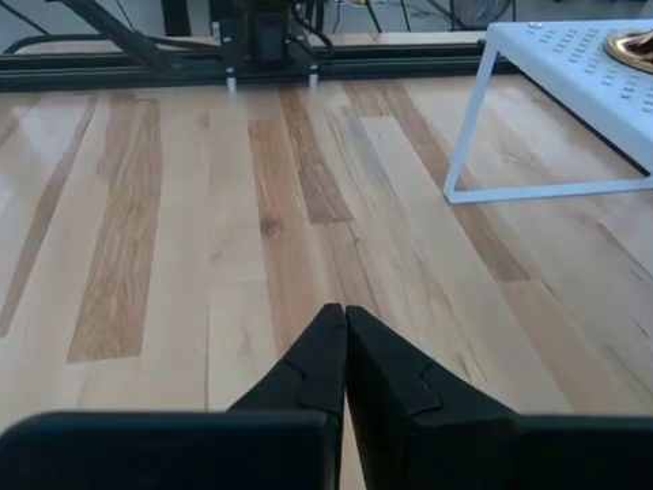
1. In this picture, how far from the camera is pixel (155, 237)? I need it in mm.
I'd estimate 355 mm.
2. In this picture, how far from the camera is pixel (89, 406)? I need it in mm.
I'd estimate 249 mm.
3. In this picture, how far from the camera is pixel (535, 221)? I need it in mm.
I'd estimate 403 mm.
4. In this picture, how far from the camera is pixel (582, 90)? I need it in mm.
I'd estimate 243 mm.
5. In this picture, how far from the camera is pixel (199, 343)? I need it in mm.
I'd estimate 285 mm.
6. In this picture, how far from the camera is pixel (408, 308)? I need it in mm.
I'd estimate 320 mm.
